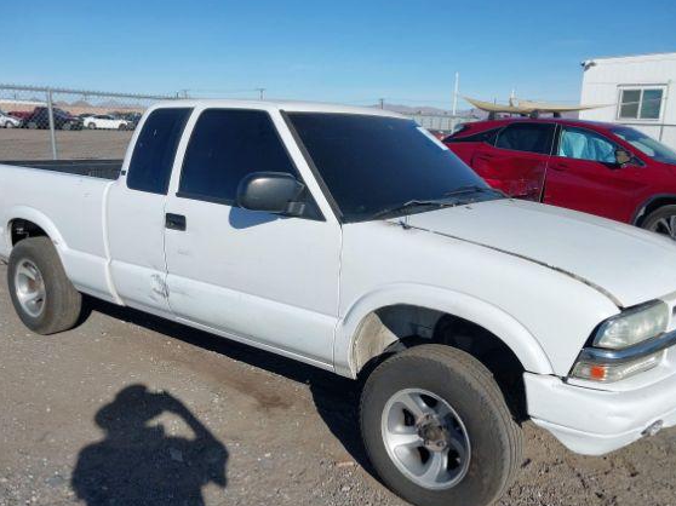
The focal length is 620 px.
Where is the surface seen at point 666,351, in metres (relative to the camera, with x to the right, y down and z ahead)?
(1.50, 0.45, 2.82)

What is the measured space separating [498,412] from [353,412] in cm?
149

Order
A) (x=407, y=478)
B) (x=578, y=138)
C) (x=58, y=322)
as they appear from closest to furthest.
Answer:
1. (x=407, y=478)
2. (x=58, y=322)
3. (x=578, y=138)

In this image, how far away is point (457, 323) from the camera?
10.3 ft

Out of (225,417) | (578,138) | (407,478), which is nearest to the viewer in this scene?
(407,478)

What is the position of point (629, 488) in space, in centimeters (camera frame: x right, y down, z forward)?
(152, 123, 321)

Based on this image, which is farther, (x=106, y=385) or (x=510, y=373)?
(x=106, y=385)

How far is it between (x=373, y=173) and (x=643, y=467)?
7.27ft

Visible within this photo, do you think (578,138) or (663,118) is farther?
(663,118)

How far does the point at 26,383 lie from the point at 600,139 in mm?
6872

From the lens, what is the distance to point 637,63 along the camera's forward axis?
63.6ft

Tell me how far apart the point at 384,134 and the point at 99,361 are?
2670mm

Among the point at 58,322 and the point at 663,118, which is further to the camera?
the point at 663,118

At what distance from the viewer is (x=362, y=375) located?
3.97 meters

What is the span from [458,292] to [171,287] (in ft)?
6.48

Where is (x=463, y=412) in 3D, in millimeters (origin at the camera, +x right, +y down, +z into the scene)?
(553, 702, 2726)

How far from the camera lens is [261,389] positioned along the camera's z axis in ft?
13.9

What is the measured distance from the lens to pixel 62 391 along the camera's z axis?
13.6 feet

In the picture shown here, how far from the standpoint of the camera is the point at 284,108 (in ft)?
12.2

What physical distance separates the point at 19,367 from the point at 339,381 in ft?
7.56

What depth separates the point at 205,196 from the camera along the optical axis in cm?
376

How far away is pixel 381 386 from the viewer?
3015 millimetres

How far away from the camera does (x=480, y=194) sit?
12.8 feet
